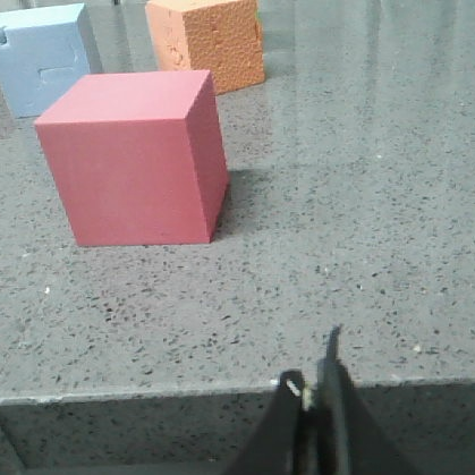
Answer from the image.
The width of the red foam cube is 83mm.
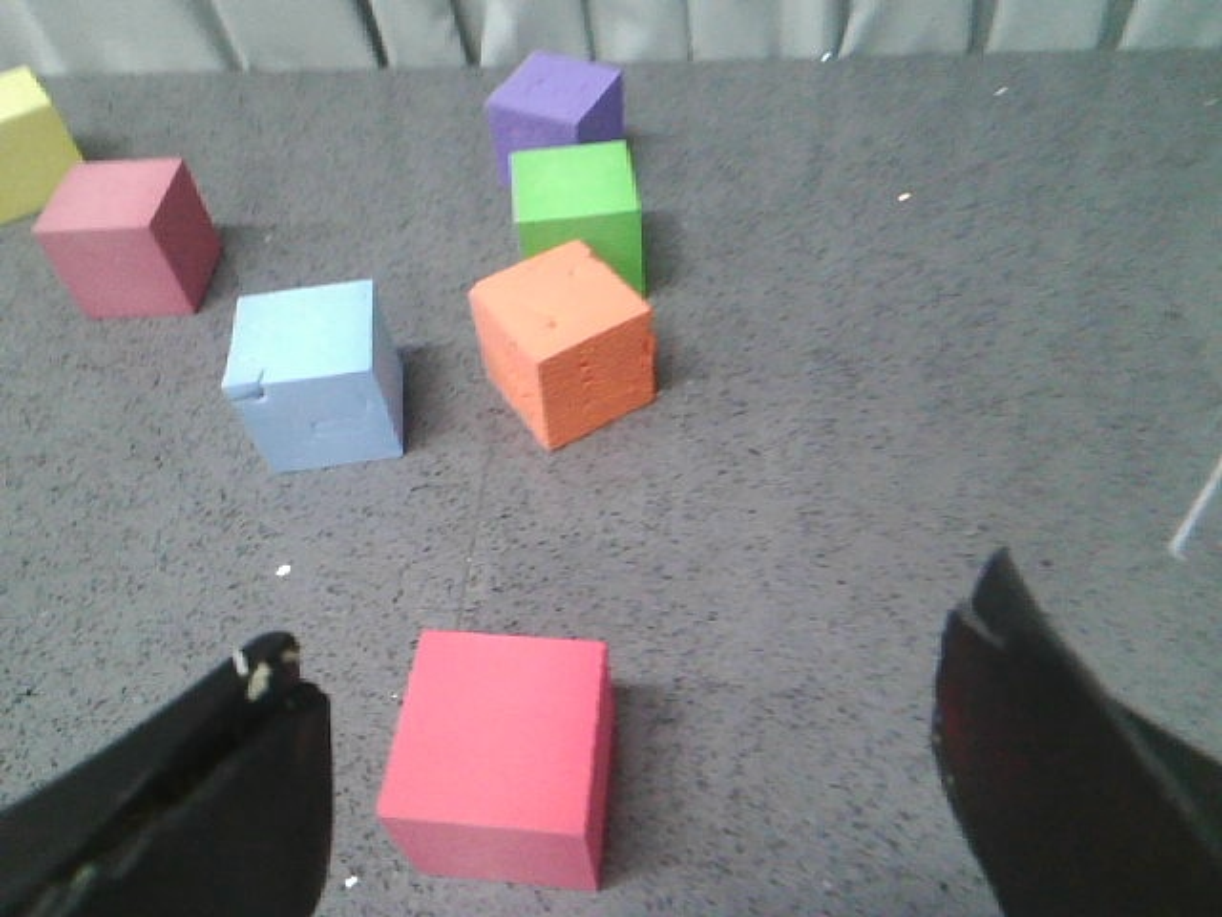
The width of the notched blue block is 85mm.
